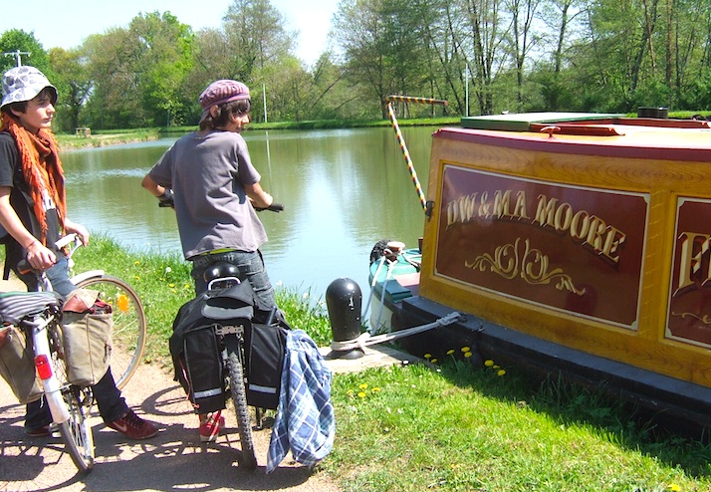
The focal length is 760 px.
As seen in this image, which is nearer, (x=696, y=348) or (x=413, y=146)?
(x=696, y=348)

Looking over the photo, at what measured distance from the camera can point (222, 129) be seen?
386 centimetres

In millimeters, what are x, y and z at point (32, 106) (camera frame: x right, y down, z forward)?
(-1561, -679, 3765)

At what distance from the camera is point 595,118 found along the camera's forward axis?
664 centimetres

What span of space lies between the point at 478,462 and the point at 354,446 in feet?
2.02

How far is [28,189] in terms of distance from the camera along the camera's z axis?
3.80 meters

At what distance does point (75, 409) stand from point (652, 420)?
2844 millimetres

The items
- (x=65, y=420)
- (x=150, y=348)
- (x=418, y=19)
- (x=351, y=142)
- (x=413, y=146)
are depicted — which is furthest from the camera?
(x=418, y=19)

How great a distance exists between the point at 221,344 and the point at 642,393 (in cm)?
215

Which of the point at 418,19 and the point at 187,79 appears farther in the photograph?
the point at 187,79

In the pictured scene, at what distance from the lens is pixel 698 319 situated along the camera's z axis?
376 cm

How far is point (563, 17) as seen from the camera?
4199cm

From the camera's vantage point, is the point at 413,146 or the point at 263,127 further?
the point at 263,127

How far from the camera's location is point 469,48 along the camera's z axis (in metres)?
45.0

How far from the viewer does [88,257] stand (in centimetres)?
931

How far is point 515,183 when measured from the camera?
4734mm

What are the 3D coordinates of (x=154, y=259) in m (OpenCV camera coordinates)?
(-2.40, 0.16, 9.33)

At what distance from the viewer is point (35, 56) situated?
73.0 m

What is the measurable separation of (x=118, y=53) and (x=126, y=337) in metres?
75.4

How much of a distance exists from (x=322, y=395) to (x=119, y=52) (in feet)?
253

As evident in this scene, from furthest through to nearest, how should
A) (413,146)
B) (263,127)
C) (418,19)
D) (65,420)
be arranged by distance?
1. (263,127)
2. (418,19)
3. (413,146)
4. (65,420)

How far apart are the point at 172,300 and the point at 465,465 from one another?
396 cm

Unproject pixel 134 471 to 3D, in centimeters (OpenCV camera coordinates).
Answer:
(-102, 104, 364)
